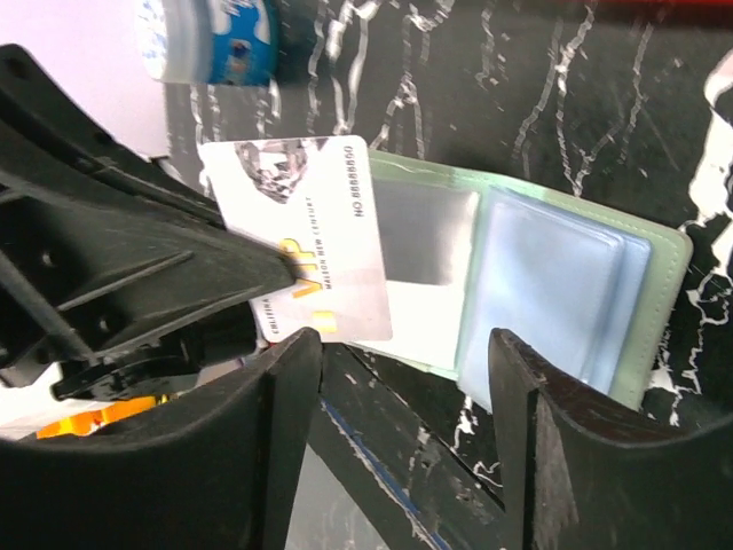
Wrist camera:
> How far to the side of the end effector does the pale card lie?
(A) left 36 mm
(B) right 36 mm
A
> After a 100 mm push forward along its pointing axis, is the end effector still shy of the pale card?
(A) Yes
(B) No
B
